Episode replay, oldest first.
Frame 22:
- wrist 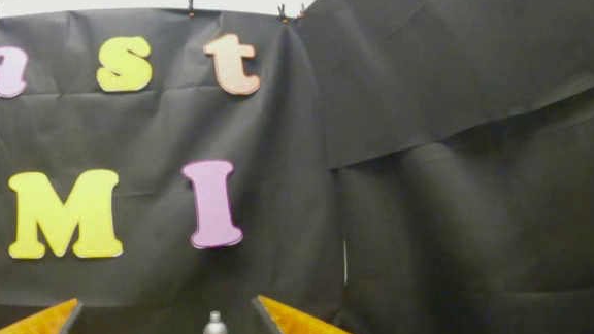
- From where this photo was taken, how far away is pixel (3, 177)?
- 691 millimetres
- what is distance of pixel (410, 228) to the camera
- 873 millimetres
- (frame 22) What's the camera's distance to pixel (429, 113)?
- 825 millimetres
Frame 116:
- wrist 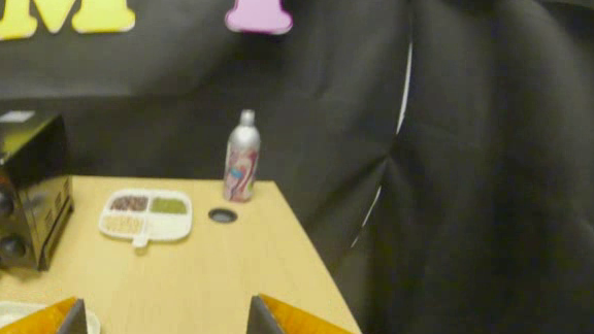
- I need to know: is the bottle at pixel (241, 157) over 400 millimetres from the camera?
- yes
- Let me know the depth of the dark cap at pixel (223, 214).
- 604 millimetres
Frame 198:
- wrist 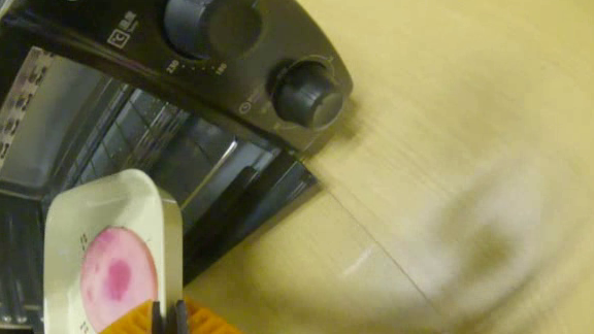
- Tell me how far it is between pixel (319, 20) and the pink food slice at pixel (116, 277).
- 266 millimetres
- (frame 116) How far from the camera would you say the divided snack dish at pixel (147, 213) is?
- 533 millimetres
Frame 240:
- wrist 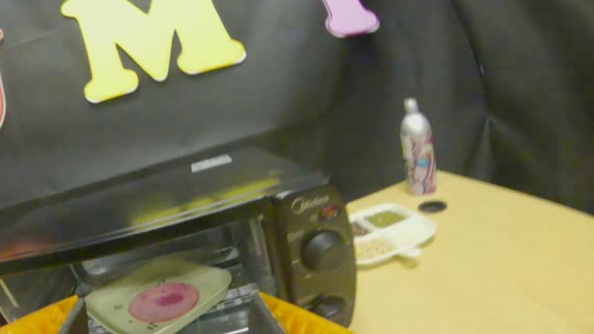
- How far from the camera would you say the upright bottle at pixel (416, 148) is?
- 621 millimetres
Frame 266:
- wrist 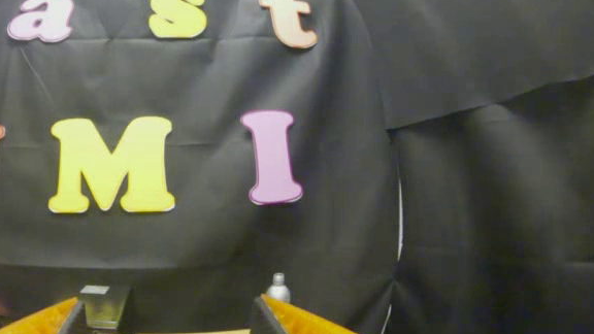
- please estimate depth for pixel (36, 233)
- 650 millimetres
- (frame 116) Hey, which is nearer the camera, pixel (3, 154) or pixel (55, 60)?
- pixel (3, 154)
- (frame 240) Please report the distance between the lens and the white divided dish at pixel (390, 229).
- 527 millimetres
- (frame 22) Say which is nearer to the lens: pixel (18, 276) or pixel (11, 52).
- pixel (18, 276)
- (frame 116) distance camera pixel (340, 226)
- 1026 millimetres
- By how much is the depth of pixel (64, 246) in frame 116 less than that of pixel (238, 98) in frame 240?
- 255 millimetres
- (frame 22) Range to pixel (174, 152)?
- 958 millimetres
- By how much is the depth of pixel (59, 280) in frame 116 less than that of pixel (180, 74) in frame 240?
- 274 millimetres
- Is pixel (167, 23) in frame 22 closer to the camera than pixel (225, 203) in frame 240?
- no
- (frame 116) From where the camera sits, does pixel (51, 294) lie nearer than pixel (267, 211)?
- yes
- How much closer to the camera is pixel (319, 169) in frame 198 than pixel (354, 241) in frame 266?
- 777 millimetres
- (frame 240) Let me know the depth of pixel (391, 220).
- 561 millimetres
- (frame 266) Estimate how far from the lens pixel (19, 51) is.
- 689 millimetres
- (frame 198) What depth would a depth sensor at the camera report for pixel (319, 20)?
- 261 millimetres
